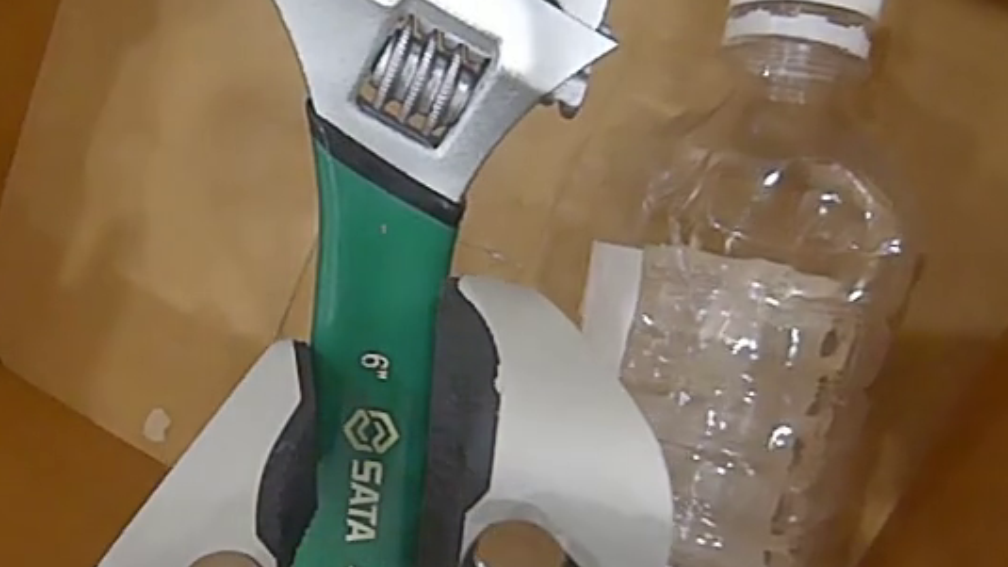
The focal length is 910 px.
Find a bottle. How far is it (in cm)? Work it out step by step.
Position in the image: (780, 257)
Edges: (634, 306), (879, 366)
Apparent span = √((879 − 634)² + (366 − 306)²) = 252 px
True span ≈ 5.2 cm
Distance from the camera = focal length × true span / apparent span = 910 × 5.2 / 252 = 18.8 cm
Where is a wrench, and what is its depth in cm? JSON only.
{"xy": [428, 42], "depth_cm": 10.2}
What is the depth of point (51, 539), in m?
0.25
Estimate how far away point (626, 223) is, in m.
0.24
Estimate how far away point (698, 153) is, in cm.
19.7
